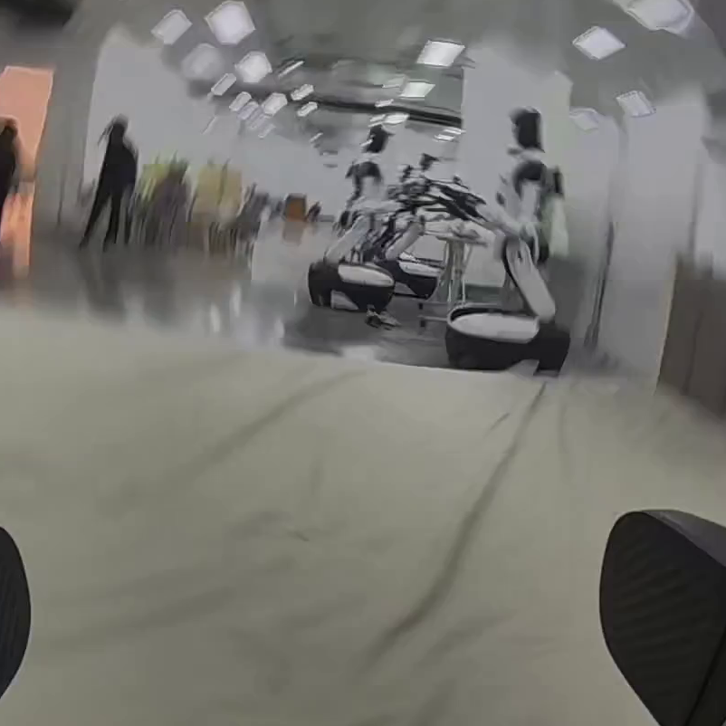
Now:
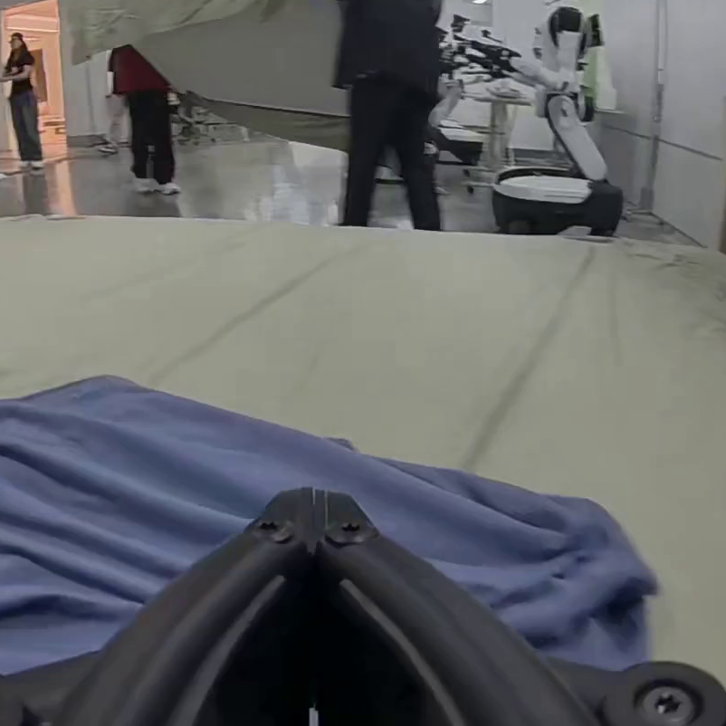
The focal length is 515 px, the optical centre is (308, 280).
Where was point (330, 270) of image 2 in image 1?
[316, 389]
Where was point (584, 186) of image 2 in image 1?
[533, 325]
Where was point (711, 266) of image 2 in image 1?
[649, 400]
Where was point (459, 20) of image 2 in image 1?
[427, 159]
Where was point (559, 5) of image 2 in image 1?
[525, 158]
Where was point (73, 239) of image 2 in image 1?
[71, 327]
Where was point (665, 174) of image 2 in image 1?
[611, 311]
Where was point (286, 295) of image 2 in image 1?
[281, 408]
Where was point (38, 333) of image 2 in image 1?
[58, 413]
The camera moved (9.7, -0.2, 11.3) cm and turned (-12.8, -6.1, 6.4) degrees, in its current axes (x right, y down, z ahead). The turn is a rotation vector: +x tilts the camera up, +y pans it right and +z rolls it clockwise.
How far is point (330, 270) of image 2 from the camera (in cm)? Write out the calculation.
Same point in image 1: (316, 389)
Lens distortion: small
Without the rotation = (316, 389) rotated by (12.8, 6.1, -6.4) degrees = (376, 268)
Parallax in x = 376 - 330 = 46 px
Pixels from centre = 376 - 308 = 68 px
Depth = (focal length × move right - pixels from centre × move ahead) / parallax = (515 × 9.7 - 68 × 11.3) / 46 = (4995.5 - 768.4) / 46 = 4227.1 / 46 = 91.9 cm
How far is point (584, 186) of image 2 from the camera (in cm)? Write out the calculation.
Same point in image 1: (533, 325)
Lens distortion: too large to triangulate
Depth ≈ 244.3 cm
